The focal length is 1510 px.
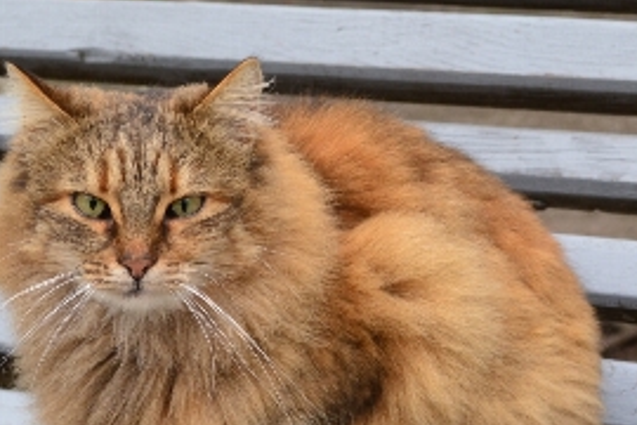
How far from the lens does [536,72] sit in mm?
2725

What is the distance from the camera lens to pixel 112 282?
202 cm

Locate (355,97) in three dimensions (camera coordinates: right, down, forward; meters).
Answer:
(0.07, -0.22, 2.88)

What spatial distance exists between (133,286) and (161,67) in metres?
1.07

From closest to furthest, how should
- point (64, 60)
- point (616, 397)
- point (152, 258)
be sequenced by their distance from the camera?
point (152, 258), point (616, 397), point (64, 60)

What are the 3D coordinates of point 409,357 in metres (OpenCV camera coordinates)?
(0.13, 0.21, 2.15)

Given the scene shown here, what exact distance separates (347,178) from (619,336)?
1.88m

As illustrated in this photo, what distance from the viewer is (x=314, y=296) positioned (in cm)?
214

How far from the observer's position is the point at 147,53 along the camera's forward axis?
3.00 metres

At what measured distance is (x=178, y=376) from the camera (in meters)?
2.15

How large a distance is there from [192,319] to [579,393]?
1.92ft

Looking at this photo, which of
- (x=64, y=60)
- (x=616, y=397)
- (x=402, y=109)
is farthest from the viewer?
(x=402, y=109)

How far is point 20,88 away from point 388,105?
134 centimetres

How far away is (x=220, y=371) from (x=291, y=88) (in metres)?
1.02

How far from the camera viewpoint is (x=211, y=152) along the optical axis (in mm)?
2125

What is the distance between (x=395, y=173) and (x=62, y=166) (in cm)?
52

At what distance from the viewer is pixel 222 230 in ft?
6.91

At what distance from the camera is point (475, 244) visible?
88.7 inches

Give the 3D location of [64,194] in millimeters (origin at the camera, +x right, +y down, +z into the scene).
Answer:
(-358, -25, 2127)

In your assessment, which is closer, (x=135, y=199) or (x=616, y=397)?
(x=135, y=199)

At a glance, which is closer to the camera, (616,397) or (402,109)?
(616,397)

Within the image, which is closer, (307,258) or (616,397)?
(307,258)

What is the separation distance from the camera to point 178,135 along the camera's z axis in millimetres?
2119
